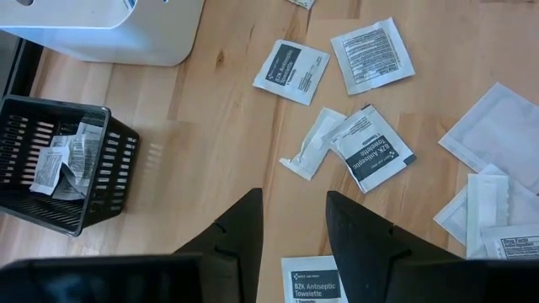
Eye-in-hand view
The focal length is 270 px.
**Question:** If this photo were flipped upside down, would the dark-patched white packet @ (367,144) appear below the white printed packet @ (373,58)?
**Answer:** No.

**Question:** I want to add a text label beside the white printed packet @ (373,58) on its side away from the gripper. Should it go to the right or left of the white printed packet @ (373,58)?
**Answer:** Right.

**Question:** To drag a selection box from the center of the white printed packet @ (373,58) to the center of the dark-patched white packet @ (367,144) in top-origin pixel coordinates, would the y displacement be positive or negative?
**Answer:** Positive.

